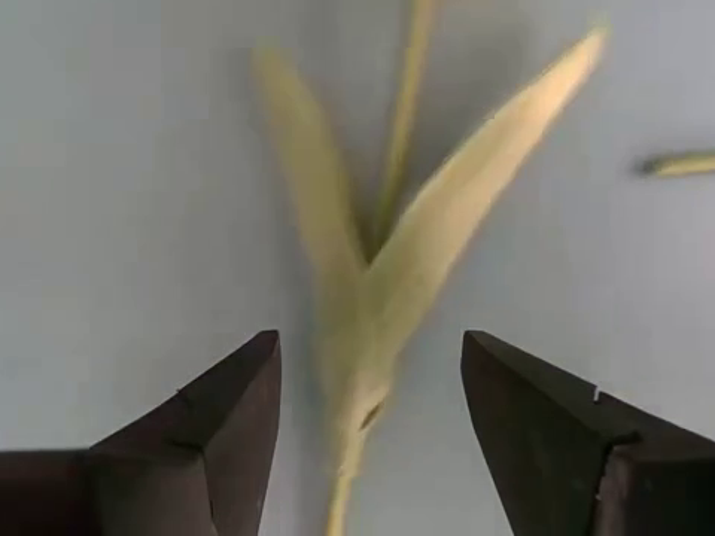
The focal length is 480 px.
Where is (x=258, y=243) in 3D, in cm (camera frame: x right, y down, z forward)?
(-2.5, -0.6, 12.3)

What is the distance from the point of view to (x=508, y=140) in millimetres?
110

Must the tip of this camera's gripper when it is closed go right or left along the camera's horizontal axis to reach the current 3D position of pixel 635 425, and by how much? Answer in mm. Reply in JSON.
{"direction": "right", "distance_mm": 32}

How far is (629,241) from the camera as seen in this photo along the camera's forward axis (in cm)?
12.5

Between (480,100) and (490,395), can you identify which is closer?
(490,395)

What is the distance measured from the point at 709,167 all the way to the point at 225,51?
0.12m

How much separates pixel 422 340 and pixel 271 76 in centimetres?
7.6

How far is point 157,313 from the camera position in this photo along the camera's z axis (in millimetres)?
124

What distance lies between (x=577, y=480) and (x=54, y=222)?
0.13 meters

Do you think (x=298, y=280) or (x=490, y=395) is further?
(x=298, y=280)

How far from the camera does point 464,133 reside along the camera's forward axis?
123 mm

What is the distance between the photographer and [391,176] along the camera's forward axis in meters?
0.12

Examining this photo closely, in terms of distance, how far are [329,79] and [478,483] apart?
111mm

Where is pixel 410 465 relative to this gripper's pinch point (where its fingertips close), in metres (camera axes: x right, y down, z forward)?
(0.008, 0.033, 0.018)

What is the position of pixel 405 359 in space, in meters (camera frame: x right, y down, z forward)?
(0.012, 0.024, 0.126)

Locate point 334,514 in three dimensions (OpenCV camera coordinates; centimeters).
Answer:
(-0.6, 6.5, 12.8)

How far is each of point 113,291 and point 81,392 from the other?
0.03m

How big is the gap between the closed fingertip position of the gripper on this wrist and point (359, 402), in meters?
0.02

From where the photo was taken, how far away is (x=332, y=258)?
118 millimetres

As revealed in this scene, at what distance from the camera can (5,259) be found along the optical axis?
0.400 ft

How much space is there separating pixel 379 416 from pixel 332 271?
0.131 feet

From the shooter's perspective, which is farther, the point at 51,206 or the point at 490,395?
the point at 51,206

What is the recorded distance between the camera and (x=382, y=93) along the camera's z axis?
122 mm

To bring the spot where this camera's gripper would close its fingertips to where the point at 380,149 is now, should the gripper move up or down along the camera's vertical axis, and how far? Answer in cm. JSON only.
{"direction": "up", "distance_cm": 4.8}

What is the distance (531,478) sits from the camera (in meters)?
0.08
